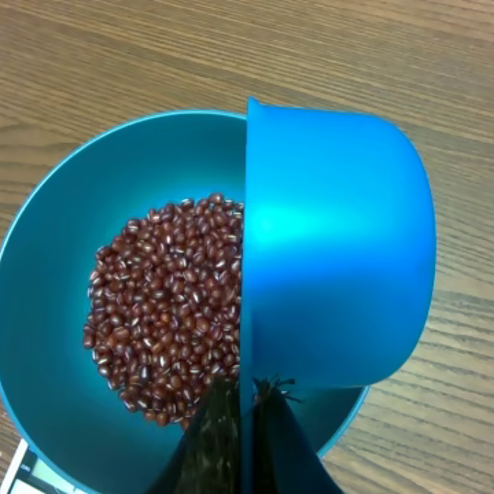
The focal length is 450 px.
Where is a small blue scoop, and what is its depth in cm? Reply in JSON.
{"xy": [339, 231], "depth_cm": 9.7}
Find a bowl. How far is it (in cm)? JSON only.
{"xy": [166, 158], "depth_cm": 22.8}
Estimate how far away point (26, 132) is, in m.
0.328
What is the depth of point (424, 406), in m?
0.261
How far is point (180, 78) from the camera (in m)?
0.333
